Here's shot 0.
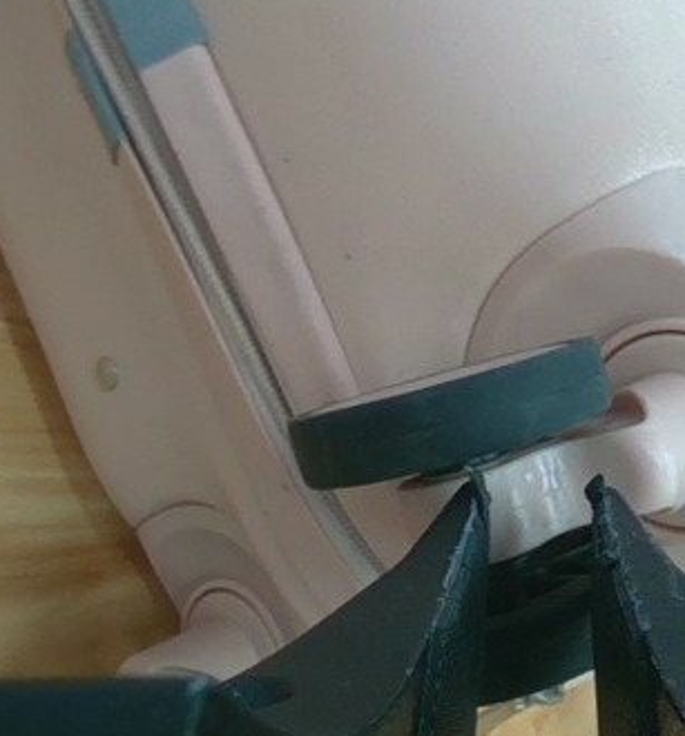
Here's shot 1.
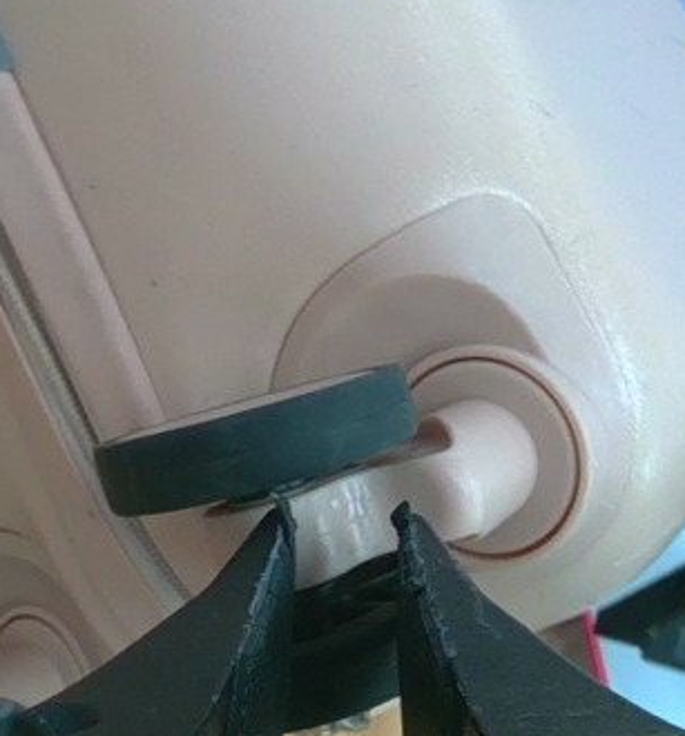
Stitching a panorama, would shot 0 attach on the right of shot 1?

no

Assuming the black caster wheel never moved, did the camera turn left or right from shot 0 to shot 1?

right

